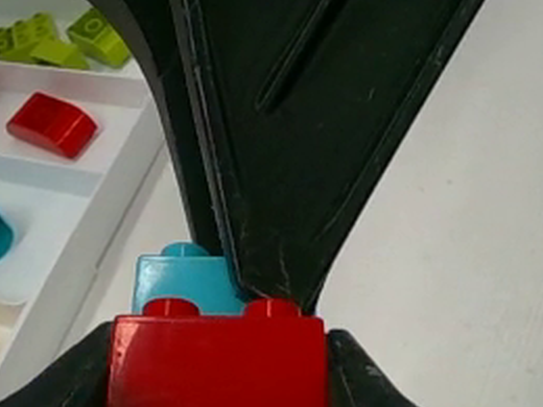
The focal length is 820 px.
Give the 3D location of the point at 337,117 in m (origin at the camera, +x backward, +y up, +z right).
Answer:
(-0.146, 0.015, 0.012)

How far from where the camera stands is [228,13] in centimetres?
14.9

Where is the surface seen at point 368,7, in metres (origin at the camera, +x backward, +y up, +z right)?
(-0.152, 0.036, 0.018)

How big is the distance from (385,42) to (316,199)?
0.107 ft

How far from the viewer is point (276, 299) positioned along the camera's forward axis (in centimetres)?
13.5

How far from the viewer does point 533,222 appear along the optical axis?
1.506ft

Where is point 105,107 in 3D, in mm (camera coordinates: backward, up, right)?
(-586, 68, -119)

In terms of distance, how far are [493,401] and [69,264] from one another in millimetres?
248

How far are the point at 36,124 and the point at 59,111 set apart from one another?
18 millimetres

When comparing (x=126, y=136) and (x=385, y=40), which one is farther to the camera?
(x=126, y=136)

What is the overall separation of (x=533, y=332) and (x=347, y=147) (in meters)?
0.31

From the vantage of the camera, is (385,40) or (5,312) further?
(5,312)

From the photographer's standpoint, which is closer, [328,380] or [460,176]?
[328,380]

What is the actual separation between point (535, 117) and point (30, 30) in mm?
373

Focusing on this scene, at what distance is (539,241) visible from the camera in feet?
1.48

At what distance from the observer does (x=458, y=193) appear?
48.2 cm

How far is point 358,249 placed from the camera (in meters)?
0.47

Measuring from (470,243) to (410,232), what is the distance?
0.04 metres

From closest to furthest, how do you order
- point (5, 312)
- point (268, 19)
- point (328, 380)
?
1. point (328, 380)
2. point (268, 19)
3. point (5, 312)

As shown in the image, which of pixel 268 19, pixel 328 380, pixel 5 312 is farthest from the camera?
pixel 5 312

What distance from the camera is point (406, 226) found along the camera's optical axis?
47.5 centimetres

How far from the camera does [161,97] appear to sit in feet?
0.61

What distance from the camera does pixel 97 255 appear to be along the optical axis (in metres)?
0.50
